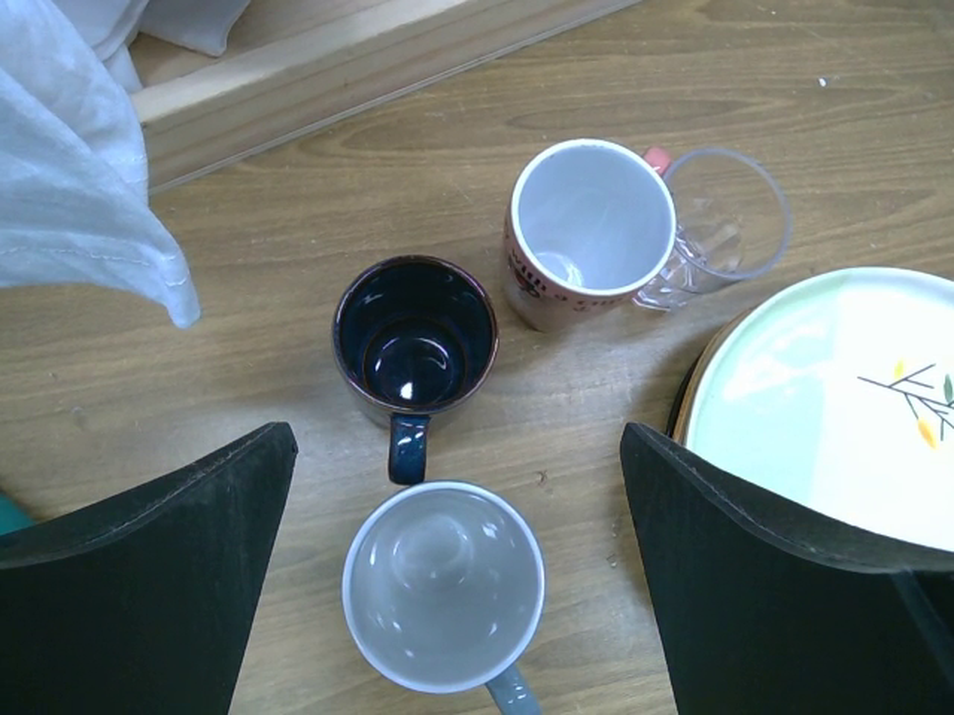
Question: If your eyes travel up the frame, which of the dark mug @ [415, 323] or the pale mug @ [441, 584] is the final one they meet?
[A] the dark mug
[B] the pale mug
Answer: A

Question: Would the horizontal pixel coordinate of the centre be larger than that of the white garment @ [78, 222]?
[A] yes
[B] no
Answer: A

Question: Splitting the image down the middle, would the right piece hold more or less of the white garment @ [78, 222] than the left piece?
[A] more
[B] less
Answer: B

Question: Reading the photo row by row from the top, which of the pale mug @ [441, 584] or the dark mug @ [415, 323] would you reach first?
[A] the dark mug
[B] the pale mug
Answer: A

